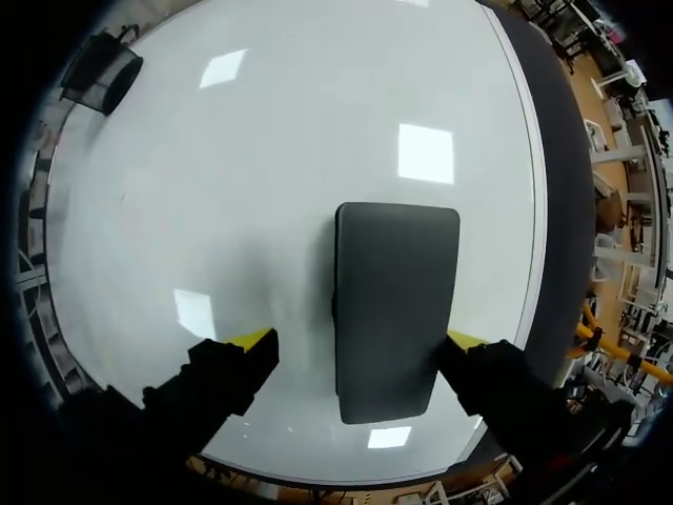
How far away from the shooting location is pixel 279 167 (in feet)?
0.363

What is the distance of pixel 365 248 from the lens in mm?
77

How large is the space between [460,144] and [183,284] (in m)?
0.199

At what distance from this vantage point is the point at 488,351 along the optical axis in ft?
0.210

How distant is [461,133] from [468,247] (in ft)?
0.236

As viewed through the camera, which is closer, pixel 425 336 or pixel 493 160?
pixel 425 336

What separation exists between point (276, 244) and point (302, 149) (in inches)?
2.12

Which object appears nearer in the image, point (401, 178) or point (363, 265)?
point (363, 265)

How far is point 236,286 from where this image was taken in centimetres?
11.8

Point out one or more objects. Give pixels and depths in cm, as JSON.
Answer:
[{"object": "eraser", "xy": [396, 274], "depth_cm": 7.9}]

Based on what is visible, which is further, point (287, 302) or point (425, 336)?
point (287, 302)

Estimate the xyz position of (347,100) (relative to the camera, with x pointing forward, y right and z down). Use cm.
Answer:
(10.7, -0.3, -8.8)

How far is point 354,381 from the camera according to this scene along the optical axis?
0.085m

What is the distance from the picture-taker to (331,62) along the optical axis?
0.336 feet

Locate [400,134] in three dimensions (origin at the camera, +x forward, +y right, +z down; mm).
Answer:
(111, 27, -67)

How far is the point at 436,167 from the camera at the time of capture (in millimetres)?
114

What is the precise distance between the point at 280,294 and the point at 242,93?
131 millimetres

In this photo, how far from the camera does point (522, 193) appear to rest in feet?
0.385
